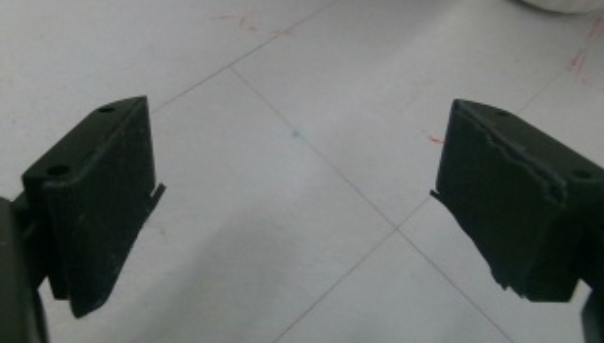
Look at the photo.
Comparing how far the spot at <543, 243> and the spot at <399, 340> are from the camera, the nearer is the spot at <543, 243>.
The Euclidean distance from the spot at <285, 74> to the spot at <399, 340> measures 11 cm.
The camera is separated from the spot at <285, 74> by 17 cm.
